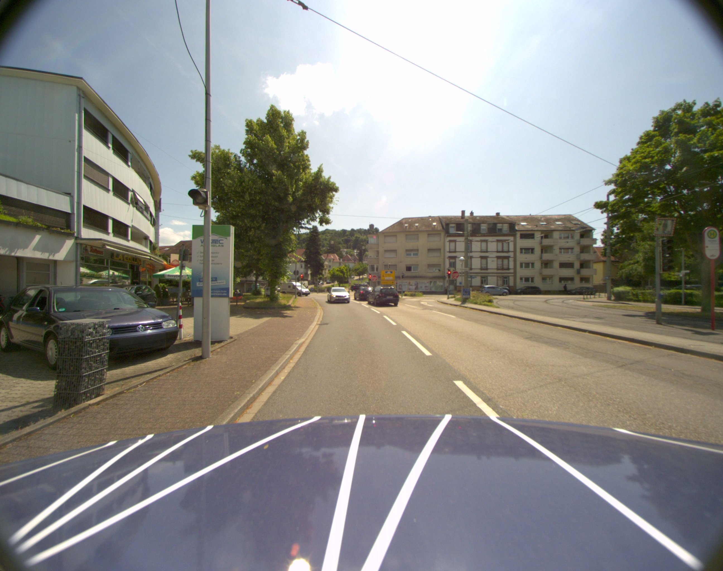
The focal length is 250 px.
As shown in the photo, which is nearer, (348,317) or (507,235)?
(348,317)

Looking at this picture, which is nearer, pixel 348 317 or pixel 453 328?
pixel 453 328

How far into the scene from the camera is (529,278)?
50.9 metres

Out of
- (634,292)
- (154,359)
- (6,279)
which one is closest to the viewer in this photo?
(154,359)

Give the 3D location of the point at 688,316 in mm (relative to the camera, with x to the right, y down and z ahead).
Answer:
(16764, 1466, 13077)

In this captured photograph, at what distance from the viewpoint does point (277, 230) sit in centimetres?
1746

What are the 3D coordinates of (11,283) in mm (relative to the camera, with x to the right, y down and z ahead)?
(-17228, -233, 12426)

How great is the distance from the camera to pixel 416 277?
159ft

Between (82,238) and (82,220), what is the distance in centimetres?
97

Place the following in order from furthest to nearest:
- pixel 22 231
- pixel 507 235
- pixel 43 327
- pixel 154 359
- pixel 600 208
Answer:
pixel 507 235
pixel 600 208
pixel 22 231
pixel 154 359
pixel 43 327

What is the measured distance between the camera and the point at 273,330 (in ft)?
30.9

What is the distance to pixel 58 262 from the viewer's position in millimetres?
12753

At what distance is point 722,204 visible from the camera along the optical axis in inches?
511

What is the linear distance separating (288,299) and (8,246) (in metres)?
15.7

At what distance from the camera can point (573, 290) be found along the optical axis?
44224mm

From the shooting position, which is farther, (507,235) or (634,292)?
(507,235)

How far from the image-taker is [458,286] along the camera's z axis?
4847 cm

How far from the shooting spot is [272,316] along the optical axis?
13477 mm

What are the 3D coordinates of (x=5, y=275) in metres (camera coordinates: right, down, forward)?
(-17.41, -0.62, 12.38)

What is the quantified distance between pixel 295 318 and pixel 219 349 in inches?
258

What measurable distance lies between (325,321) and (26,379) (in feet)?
28.5

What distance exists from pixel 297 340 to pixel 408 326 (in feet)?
14.5

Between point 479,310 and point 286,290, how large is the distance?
31.1 meters
